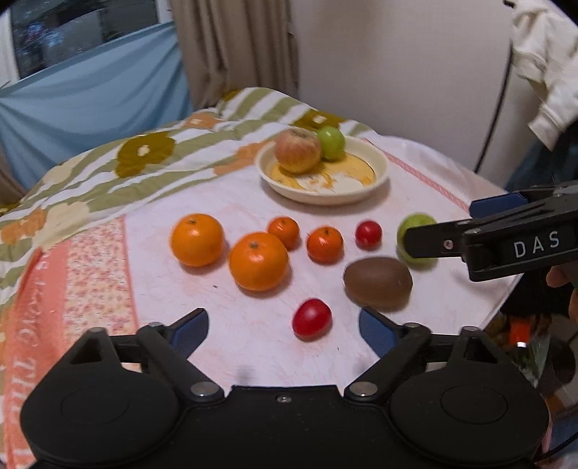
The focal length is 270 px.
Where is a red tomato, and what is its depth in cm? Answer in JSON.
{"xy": [311, 319], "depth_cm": 21.8}
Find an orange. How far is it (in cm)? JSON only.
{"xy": [259, 258], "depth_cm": 24.3}
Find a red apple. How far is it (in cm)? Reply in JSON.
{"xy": [298, 147], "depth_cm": 35.5}
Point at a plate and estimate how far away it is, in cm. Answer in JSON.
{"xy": [332, 184], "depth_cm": 37.7}
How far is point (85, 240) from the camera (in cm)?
33.6
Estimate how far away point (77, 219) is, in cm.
65.7
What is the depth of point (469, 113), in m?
0.691
